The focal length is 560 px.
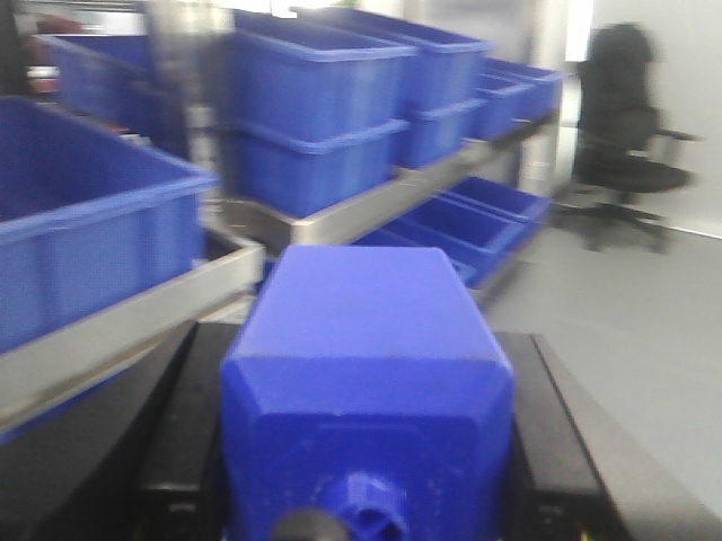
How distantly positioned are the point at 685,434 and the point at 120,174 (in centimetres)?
163.3

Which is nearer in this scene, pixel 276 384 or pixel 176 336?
pixel 276 384

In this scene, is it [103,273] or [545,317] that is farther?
[545,317]

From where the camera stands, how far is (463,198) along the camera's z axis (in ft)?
7.670

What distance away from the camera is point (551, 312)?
2285 millimetres

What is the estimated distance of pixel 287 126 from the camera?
1.011 meters

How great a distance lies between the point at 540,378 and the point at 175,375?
64 millimetres

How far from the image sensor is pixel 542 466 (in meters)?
0.077

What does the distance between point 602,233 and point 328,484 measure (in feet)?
10.871

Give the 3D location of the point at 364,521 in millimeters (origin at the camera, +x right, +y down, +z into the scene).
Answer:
(2, 37, 74)

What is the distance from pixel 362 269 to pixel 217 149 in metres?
0.944

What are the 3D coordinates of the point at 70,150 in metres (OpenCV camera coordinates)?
(-0.497, -0.166, 0.984)

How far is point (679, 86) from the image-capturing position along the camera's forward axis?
292.5 cm

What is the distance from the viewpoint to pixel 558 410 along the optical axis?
0.292 feet

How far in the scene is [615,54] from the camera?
2.785 m

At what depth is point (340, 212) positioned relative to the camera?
3.673ft

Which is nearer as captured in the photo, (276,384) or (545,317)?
(276,384)

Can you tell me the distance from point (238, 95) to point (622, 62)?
2398mm

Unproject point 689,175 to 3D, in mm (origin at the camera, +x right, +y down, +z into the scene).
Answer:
(1674, -344, 2792)

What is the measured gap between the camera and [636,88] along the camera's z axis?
2804 mm

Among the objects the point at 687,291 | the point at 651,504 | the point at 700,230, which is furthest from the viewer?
the point at 700,230

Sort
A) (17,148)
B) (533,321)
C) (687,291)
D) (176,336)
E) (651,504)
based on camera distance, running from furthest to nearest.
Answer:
(687,291) → (533,321) → (17,148) → (176,336) → (651,504)

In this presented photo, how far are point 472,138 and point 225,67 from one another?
3.155ft
